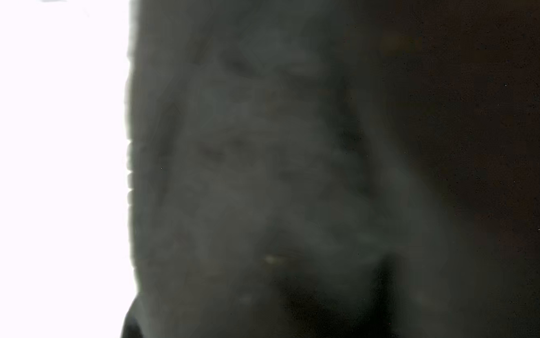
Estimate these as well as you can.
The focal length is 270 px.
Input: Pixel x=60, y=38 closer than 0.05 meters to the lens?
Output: No.
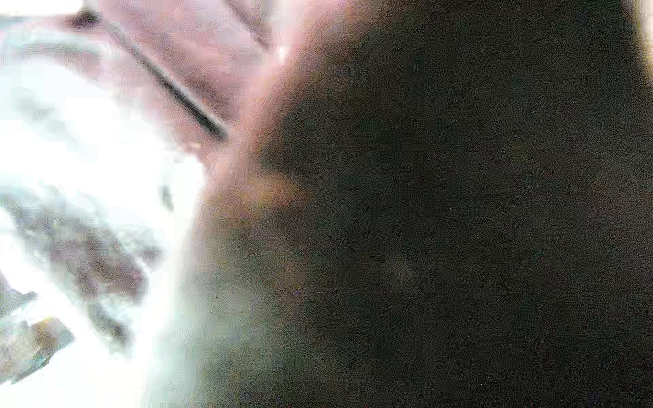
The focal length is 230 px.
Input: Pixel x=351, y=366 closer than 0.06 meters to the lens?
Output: No.
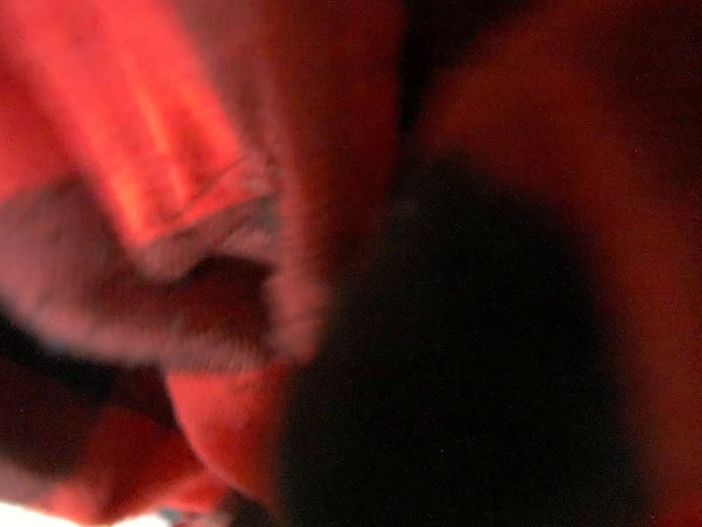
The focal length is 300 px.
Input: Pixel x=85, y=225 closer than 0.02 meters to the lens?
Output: No.
